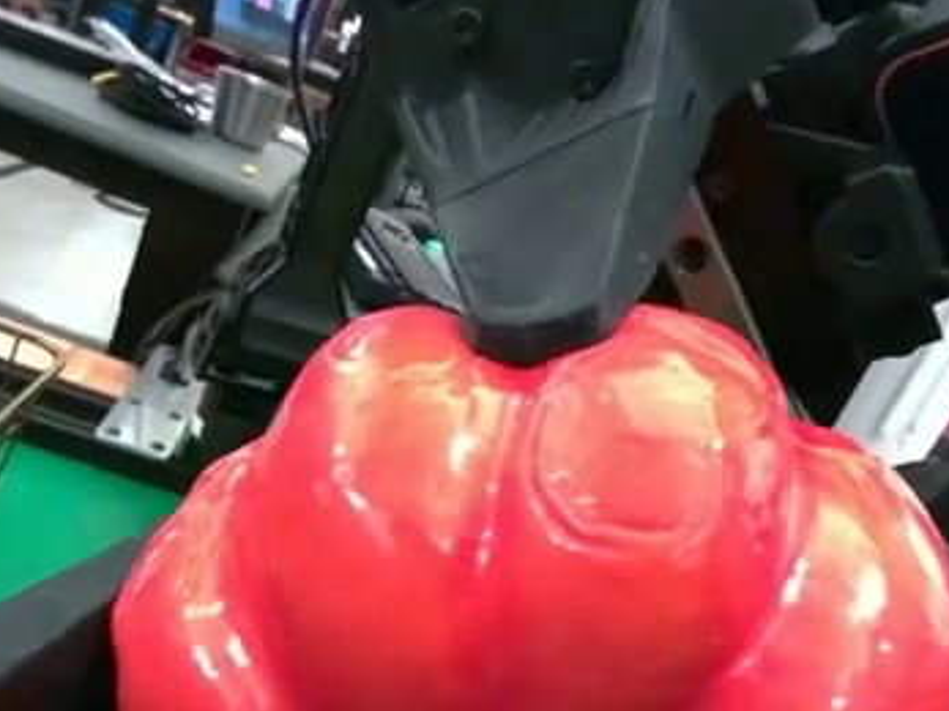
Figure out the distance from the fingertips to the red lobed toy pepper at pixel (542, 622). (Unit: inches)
1.8 inches
